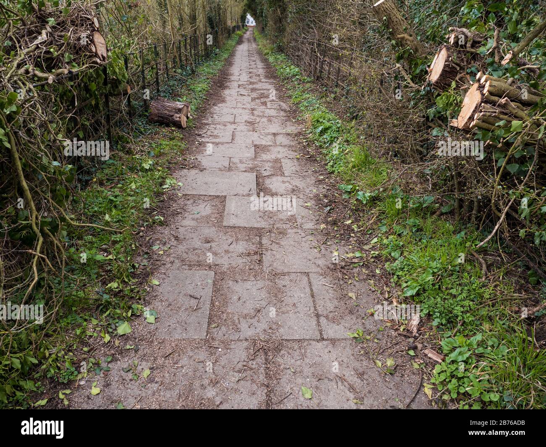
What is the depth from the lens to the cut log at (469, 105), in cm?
275.8
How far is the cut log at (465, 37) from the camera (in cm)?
321.3
